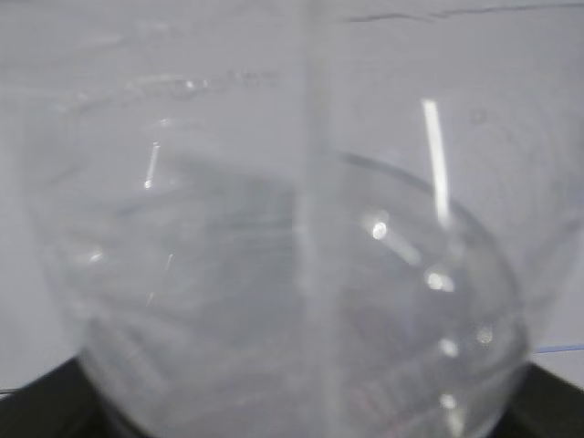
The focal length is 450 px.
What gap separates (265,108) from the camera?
39.3 centimetres

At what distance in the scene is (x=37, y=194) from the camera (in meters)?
0.376

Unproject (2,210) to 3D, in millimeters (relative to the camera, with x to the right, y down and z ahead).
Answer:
(-239, 6, 370)

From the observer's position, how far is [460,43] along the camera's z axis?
40.5cm

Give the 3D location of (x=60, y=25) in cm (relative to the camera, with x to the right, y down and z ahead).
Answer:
(-21.5, -16.4, 41.6)

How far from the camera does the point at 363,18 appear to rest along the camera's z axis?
1.347ft

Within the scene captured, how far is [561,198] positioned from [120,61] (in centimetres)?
39.6

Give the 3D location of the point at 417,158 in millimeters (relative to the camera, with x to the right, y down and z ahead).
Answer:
(105, -38, 381)

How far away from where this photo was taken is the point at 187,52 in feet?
1.335

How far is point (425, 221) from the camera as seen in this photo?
36.7cm

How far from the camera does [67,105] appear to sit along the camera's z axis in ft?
1.303

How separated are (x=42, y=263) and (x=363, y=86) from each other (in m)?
0.305

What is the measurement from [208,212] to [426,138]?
195mm

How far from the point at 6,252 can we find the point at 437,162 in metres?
0.359

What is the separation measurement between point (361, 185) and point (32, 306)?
276 millimetres

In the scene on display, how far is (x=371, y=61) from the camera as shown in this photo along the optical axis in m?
0.401

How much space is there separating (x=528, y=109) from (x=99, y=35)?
0.389m

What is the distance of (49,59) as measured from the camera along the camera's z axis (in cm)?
41.0
